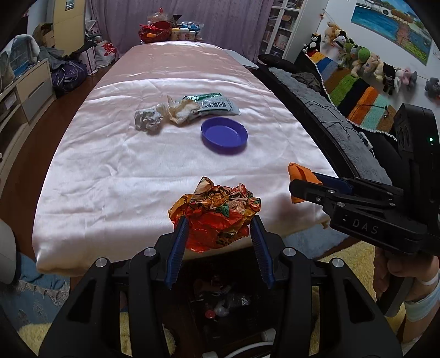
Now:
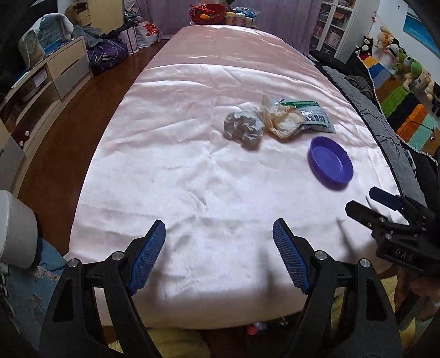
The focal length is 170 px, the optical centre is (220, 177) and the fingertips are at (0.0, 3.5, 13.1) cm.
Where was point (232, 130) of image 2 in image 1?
[140, 123]
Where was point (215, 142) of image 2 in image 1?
[129, 133]
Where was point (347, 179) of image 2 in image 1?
[241, 146]
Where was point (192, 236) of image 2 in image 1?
[105, 190]
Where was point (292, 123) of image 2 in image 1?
[186, 111]
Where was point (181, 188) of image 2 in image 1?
[103, 163]
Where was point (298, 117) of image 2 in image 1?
[193, 106]
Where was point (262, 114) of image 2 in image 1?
[161, 108]
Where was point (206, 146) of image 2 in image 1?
[123, 136]
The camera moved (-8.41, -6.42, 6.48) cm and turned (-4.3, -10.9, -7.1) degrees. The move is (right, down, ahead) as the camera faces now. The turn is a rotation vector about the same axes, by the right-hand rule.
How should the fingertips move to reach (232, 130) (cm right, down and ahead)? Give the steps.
Match in image 1: (140, 123)
Lens distortion: too large to triangulate
Depth by eye ~ 18.9 cm
Right of the camera ~ 1.4 cm
Down from the camera ~ -5.4 cm
Offset = (right, down, depth) - fingertips = (1.4, -5.4, 18.9) - (0.0, 3.5, 13.1) = (1.4, -8.9, 5.8) cm
Would the fingertips close on that exact spot? no
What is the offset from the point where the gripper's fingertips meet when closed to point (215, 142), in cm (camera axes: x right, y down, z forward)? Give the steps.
Match in image 1: (129, 133)
Lens distortion: too large to triangulate
Depth by eye ~ 19.4 cm
Right of the camera = (x - centre x) * depth / focal length = (215 - 220) * 19.4 / 170 = -0.6 cm
Down from the camera = (y - centre y) * depth / focal length = (142 - 177) * 19.4 / 170 = -4.0 cm
Offset = (right, down, depth) - fingertips = (-0.6, -4.0, 19.4) - (0.0, 3.5, 13.1) = (-0.6, -7.5, 6.3) cm
Would the fingertips close on that exact spot? no
